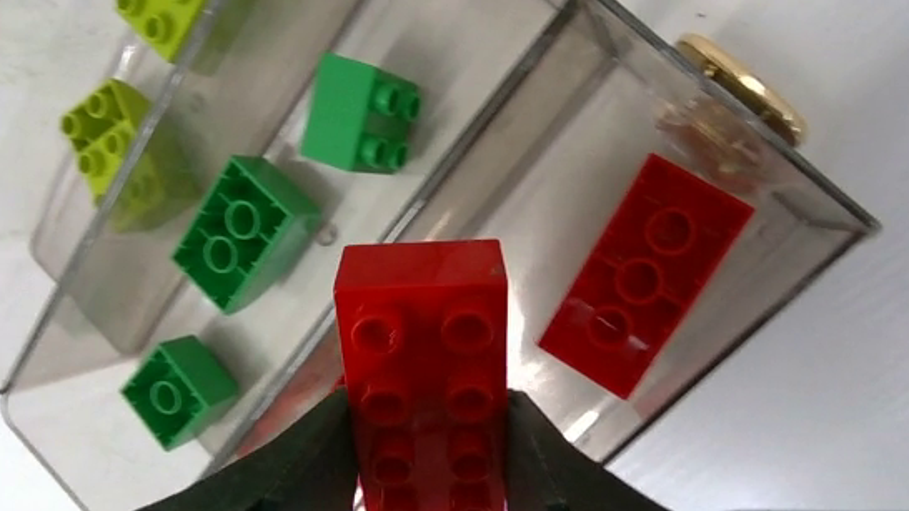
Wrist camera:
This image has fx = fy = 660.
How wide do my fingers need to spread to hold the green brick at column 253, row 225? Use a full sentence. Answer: The green brick at column 253, row 225 measures 3.7 centimeters across.
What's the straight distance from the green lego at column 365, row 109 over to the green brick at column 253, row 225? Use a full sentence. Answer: The distance separating the green lego at column 365, row 109 and the green brick at column 253, row 225 is roughly 6.7 centimeters.
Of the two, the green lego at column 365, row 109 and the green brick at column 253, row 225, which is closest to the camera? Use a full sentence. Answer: Weighing the green lego at column 365, row 109 against the green brick at column 253, row 225 for camera distance, the nearer is the green lego.
